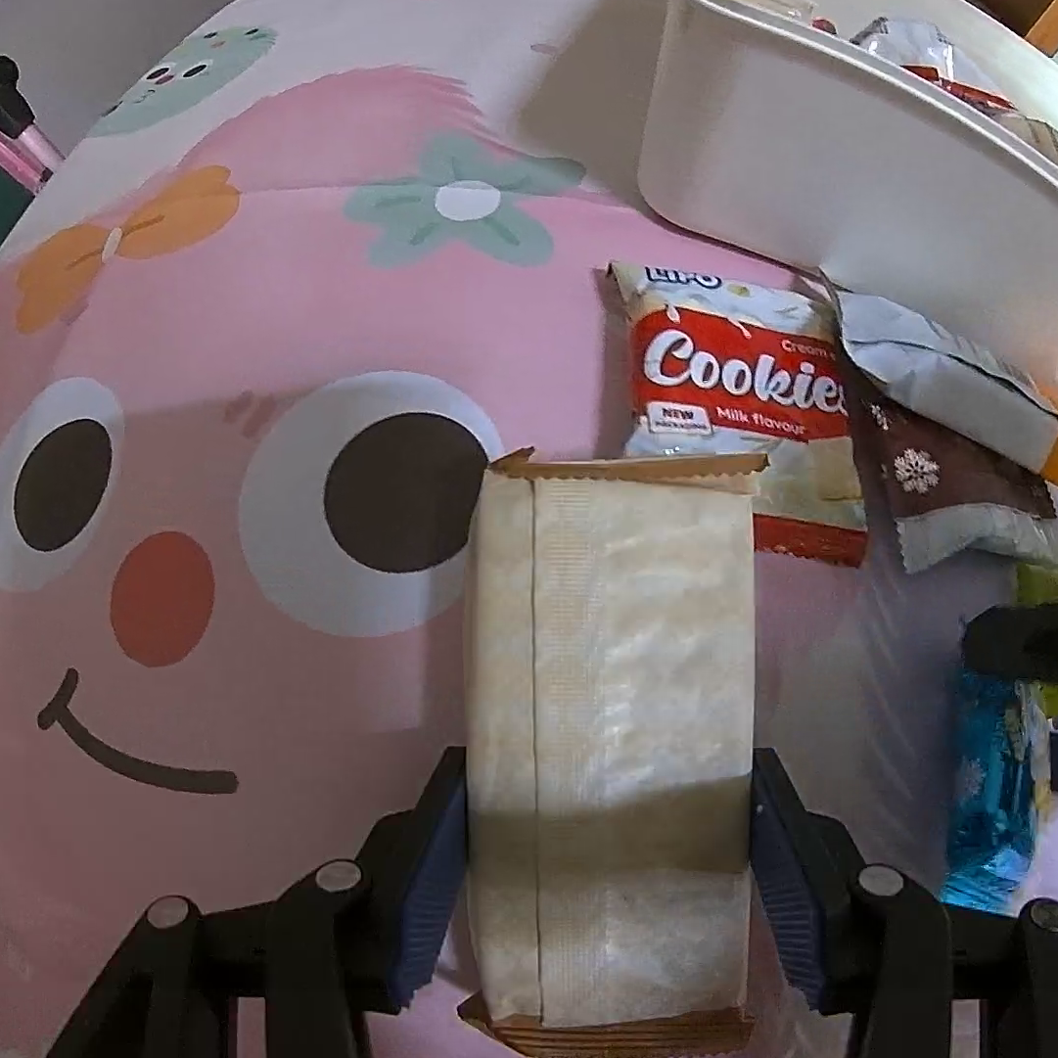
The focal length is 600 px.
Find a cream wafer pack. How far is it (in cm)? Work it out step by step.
Pixel: (611, 732)
Edges: (468, 753), (751, 759)
Span in pixels = √((751 − 468)² + (759 − 753)²) = 283 px
Actual span ≈ 5.2 cm
Distance = focal length × actual span ÷ span in pixels = 600 × 5.2 ÷ 283 = 11.0 cm
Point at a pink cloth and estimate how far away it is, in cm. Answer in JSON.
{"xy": [214, 360], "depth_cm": 13.4}
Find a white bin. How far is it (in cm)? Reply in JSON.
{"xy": [948, 213], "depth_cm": 12.0}
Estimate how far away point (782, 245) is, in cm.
15.8
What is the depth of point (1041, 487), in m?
0.16
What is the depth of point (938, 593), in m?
0.16
